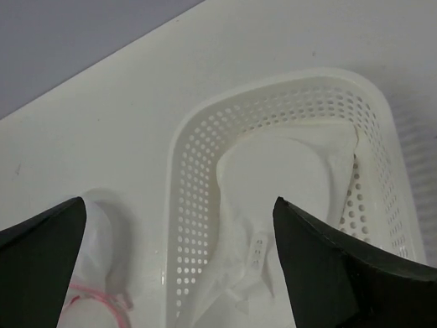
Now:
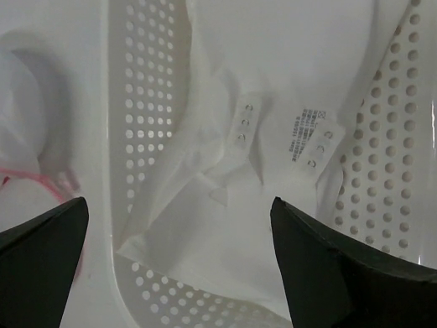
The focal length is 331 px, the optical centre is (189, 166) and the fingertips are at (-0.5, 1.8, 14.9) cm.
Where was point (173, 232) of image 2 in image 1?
out of view
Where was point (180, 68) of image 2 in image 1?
[213, 216]
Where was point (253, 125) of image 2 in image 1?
[263, 253]
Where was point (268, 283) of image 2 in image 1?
out of view
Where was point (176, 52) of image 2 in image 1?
[210, 205]
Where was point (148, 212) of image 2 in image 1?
[192, 316]
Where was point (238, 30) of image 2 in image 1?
[250, 192]
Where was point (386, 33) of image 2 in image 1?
[341, 194]
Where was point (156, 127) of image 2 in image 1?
[197, 256]
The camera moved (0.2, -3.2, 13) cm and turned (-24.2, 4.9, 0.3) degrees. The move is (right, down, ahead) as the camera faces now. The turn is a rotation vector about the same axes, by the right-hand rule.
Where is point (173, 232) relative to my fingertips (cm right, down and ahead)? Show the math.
Match in image 1: out of view, so can't triangulate
Estimated depth: about 26.0 cm
Right of the camera = (x - centre x) * depth / focal length = (173 - 189) * 26.0 / 331 = -1.3 cm
Down from the camera = (y - centre y) * depth / focal length = (232 - 166) * 26.0 / 331 = 5.2 cm
From the fingertips = (right, down, depth) - fingertips = (-1.3, 5.2, 26.0) - (-0.5, 1.8, 14.9) = (-0.8, 3.4, 11.1) cm
Between the fingers? no
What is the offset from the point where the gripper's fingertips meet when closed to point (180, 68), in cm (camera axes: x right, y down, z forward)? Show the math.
Match in image 1: (213, 216)
Lens distortion: small
Without the rotation = (213, 216) rotated by (24.2, -4.9, -0.3) degrees = (184, 73)
Shift in y = 73 - 68 = 5 px, too small to triangulate
Estimated depth: about 29.8 cm
Right of the camera = (x - centre x) * depth / focal length = (180 - 189) * 29.8 / 331 = -0.8 cm
Down from the camera = (y - centre y) * depth / focal length = (68 - 166) * 29.8 / 331 = -8.8 cm
From the fingertips = (right, down, depth) - fingertips = (-0.8, -8.8, 29.8) - (-0.5, 1.8, 14.9) = (-0.3, -10.6, 14.9) cm
Between the fingers? no
